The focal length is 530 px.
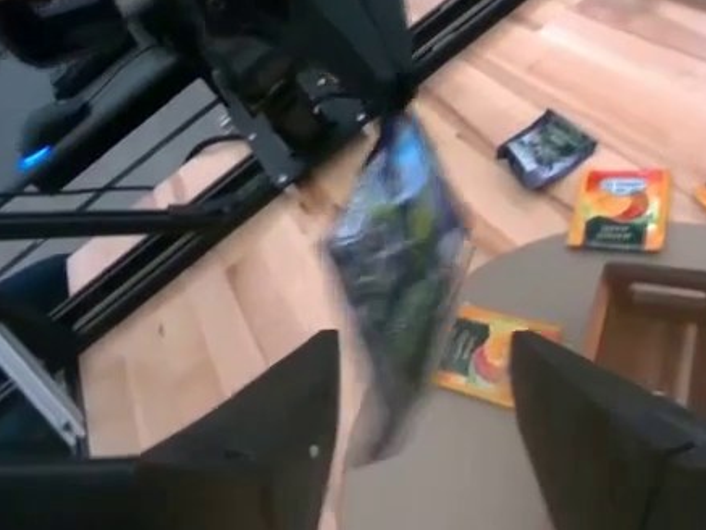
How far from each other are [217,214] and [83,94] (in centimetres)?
43.0

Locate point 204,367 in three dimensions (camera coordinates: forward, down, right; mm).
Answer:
(505, 97, -140)

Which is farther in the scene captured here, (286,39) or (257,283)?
(257,283)

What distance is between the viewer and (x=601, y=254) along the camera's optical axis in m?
0.38

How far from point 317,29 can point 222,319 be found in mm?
435

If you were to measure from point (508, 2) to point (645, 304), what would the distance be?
1.348 ft

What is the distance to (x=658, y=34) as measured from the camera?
46.3 cm

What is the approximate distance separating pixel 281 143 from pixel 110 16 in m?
0.43

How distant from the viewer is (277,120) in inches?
21.91

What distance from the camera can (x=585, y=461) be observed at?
7.4 centimetres

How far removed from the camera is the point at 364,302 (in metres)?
0.12

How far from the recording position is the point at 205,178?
675 mm

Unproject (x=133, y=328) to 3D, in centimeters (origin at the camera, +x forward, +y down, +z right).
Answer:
(58.6, 7.0, -24.0)

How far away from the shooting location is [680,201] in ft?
1.21

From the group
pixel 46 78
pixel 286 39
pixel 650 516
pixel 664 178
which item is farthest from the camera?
pixel 46 78

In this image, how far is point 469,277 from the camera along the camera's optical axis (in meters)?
0.42

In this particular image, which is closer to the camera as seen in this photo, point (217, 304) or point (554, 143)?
point (554, 143)
